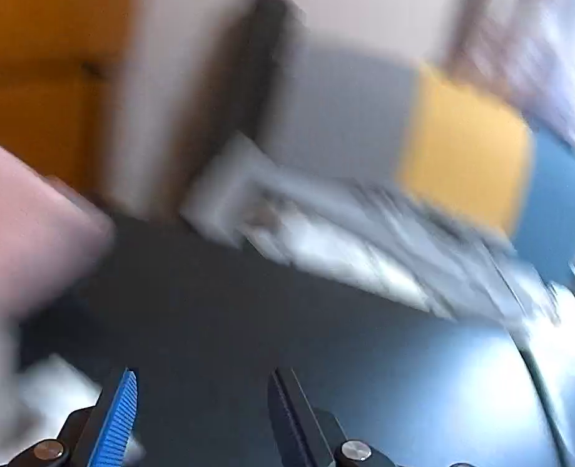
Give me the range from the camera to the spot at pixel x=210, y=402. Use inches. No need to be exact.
It's about 12 inches away.

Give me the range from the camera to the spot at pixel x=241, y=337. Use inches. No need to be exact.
It's about 15 inches away.

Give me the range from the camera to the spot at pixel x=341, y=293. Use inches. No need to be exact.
It's about 20 inches away.

